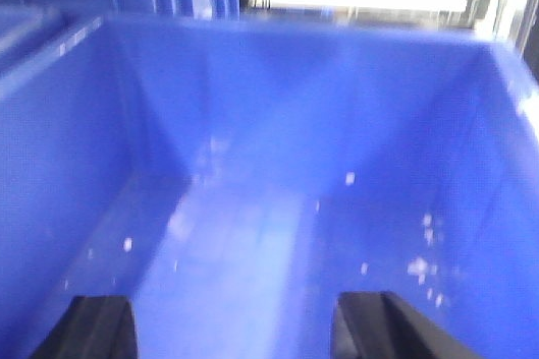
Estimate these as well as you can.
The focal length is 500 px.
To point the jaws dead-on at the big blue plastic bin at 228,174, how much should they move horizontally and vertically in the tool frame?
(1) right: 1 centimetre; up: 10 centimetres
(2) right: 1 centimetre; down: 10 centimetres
(2)
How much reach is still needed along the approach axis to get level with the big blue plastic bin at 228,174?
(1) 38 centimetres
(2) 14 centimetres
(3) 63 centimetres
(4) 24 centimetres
(1)
